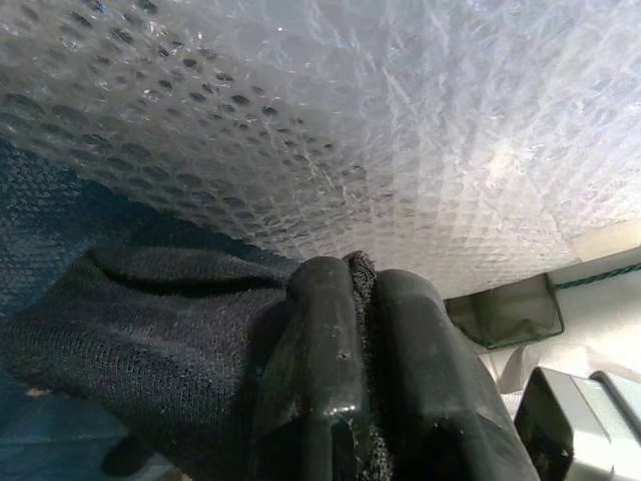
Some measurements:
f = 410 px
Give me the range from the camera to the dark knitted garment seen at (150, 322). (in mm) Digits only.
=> 106
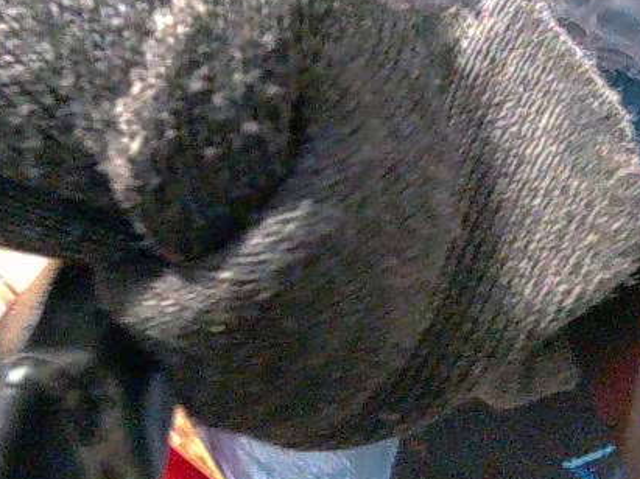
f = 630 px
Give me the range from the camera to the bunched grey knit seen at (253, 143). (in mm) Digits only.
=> 51
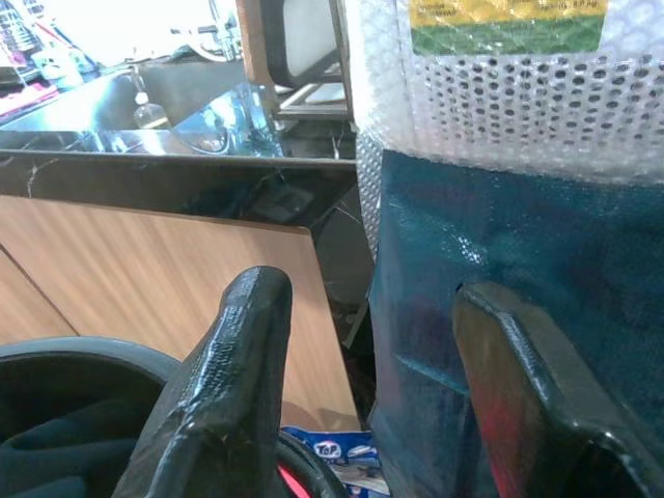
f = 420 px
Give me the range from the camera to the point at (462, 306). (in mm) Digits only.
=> 95
